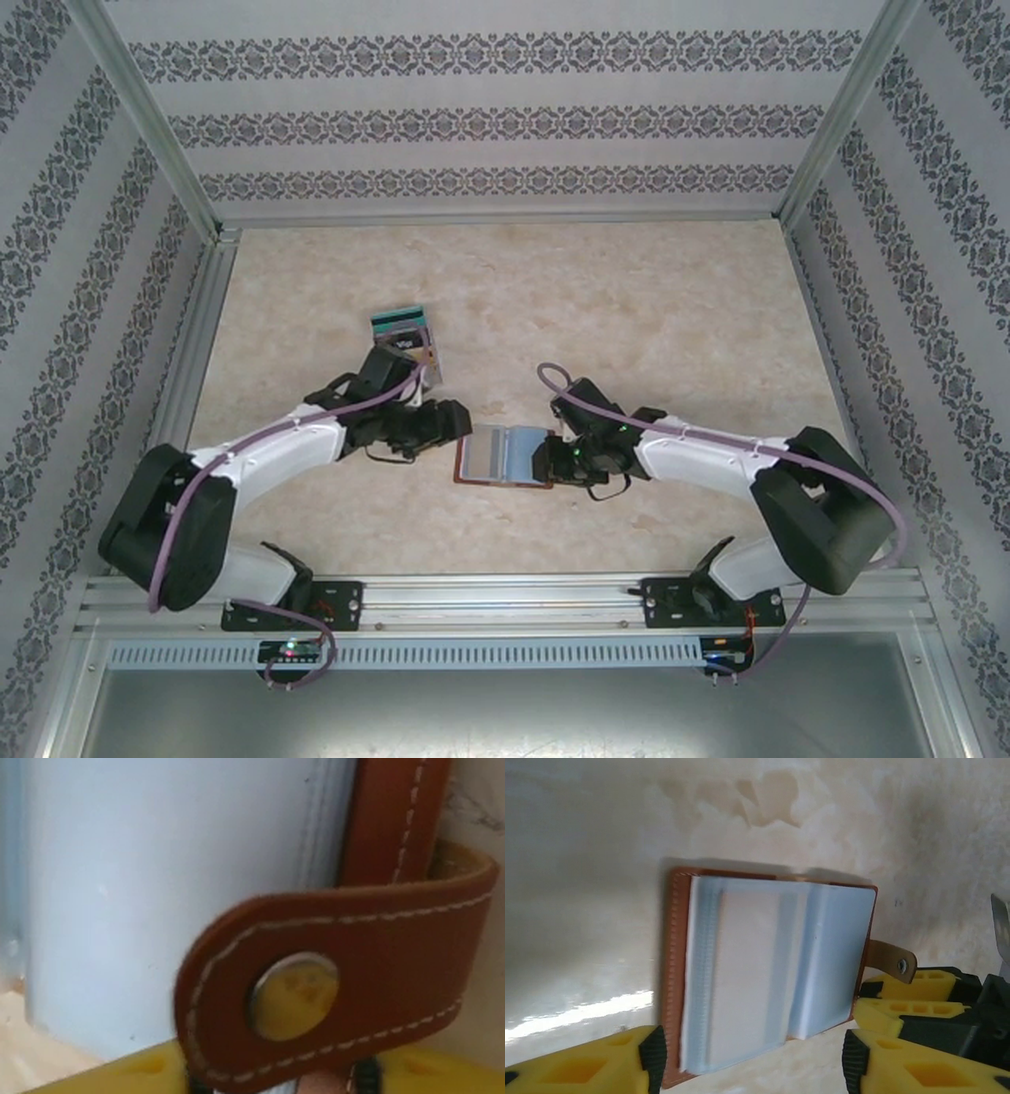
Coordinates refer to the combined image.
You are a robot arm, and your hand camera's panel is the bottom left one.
Question: Up-down offset from the TCP line to the stud at (289, 998), per the wrist camera, in cm? No need to be exact. Leave out the unit. Positive means down.
Answer: -3

